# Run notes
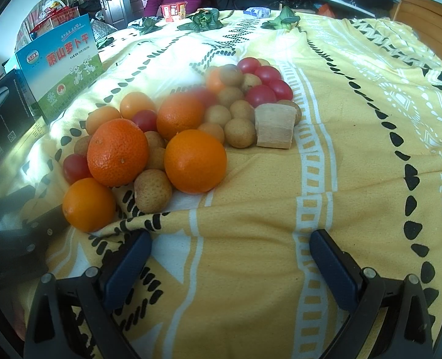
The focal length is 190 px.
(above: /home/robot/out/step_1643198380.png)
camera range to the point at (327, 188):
3.9 in
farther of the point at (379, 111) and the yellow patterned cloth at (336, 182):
The point at (379, 111)
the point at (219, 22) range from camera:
16.1 in
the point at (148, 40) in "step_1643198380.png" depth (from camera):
13.9 in
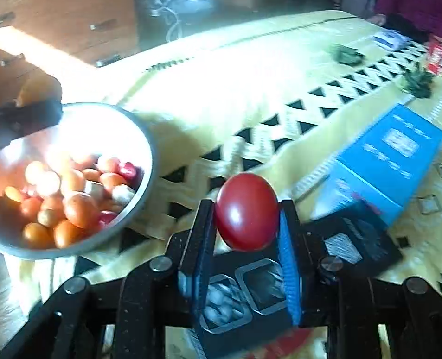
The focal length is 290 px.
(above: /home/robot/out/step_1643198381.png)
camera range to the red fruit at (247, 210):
4.3 in
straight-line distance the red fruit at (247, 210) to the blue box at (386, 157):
8.1 in
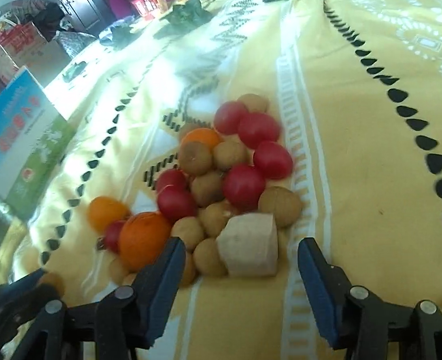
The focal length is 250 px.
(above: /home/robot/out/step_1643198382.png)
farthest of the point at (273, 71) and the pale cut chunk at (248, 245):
The point at (273, 71)
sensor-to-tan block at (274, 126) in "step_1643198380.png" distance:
4.6 in
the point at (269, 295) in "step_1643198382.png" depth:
4.5 in
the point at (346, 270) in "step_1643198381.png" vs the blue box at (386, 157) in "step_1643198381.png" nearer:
The point at (346, 270) in "step_1643198381.png"
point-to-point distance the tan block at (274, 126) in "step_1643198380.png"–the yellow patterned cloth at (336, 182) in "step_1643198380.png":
2.1 in
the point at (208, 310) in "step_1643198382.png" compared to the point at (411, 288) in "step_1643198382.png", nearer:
The point at (411, 288) in "step_1643198382.png"
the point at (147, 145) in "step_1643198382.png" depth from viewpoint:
9.8 in
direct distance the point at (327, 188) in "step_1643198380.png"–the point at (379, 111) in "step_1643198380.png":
4.7 in
